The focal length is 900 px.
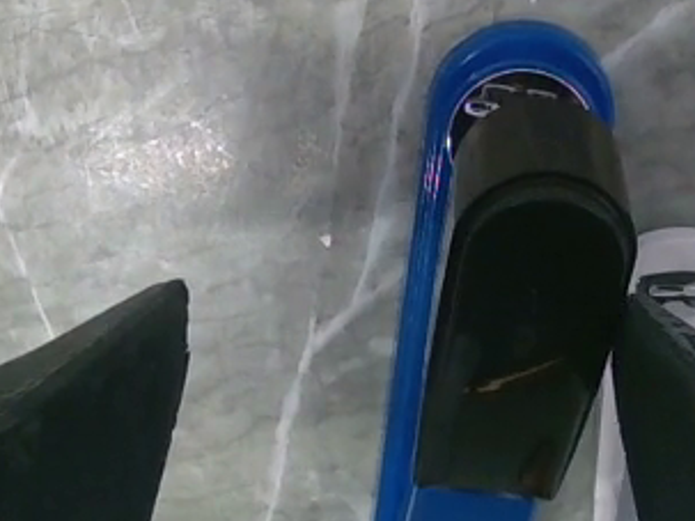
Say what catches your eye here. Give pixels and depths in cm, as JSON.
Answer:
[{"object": "pale grey-white bar", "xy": [693, 283], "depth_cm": 18.4}, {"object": "stapler", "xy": [494, 402], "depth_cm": 14.2}]

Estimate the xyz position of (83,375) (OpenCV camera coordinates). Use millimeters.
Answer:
(-31, 13, 111)

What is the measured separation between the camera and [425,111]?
180mm

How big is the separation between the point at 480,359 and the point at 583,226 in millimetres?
27

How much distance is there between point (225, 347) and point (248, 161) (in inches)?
1.79

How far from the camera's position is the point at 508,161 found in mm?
126

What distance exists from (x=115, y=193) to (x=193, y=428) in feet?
0.198

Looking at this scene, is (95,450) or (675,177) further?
(675,177)

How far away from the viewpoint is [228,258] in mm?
198

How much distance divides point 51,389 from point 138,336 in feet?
0.091

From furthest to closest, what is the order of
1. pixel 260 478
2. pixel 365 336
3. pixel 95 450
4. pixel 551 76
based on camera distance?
pixel 260 478, pixel 365 336, pixel 551 76, pixel 95 450

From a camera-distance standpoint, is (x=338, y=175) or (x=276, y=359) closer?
(x=338, y=175)

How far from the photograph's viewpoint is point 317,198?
19.0 centimetres

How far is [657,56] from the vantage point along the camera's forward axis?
0.170 meters

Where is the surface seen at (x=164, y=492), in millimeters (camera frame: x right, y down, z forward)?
(-44, 56, 228)

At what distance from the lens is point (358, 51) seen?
0.176 meters

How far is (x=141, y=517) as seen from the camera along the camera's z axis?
135 millimetres

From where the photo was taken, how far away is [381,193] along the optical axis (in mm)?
189
